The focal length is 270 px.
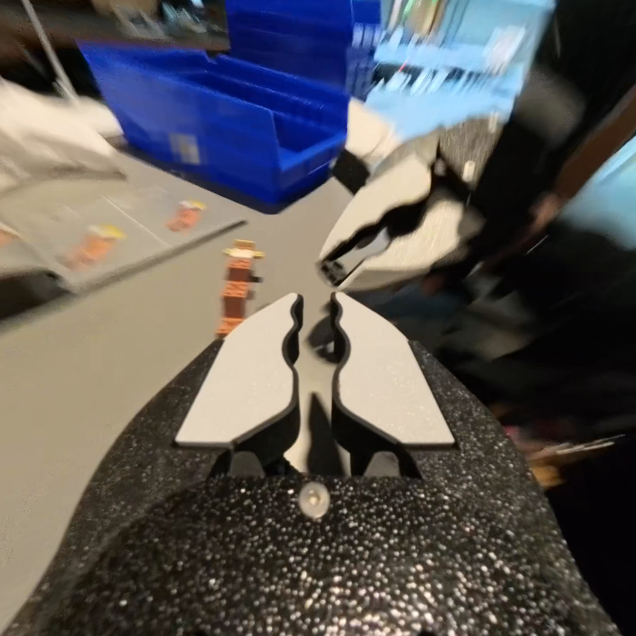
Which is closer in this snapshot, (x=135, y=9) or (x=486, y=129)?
(x=486, y=129)

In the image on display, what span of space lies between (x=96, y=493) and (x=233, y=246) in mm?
256

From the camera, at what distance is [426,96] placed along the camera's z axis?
372.0cm

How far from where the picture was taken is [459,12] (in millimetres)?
4139

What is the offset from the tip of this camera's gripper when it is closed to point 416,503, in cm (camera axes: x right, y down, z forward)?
(1.9, 4.5, -9.4)

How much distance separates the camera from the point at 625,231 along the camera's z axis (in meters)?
2.553

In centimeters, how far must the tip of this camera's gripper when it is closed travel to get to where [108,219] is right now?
25.8

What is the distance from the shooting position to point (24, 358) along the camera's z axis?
16.8cm

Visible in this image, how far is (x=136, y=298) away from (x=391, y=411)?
22.2 centimetres

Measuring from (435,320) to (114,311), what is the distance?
27.5cm

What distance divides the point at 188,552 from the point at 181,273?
23.7 cm

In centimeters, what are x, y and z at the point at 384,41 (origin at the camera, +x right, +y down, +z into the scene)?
(101.0, -422.0, 407.9)

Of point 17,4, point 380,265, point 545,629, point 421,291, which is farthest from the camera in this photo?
point 17,4

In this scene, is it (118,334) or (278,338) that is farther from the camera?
(118,334)

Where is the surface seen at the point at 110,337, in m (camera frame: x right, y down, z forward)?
(-0.146, 0.014, 0.188)

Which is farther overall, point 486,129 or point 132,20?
point 132,20

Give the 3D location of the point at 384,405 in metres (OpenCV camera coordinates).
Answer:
(0.018, 0.023, 0.071)

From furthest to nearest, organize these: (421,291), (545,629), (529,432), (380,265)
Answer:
(421,291) → (529,432) → (380,265) → (545,629)

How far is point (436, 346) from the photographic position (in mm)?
239

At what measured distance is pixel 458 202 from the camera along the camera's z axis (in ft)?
0.567

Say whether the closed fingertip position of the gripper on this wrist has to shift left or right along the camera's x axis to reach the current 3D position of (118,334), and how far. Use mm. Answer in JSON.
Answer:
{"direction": "left", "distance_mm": 142}

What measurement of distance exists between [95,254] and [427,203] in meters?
0.273

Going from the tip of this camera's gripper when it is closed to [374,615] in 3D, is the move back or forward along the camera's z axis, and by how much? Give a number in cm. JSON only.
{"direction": "back", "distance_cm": 10.6}

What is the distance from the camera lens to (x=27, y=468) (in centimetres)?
13.3

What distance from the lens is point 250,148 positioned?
1.007 feet

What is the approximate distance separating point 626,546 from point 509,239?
0.163 metres

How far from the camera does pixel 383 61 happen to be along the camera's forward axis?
367.1cm
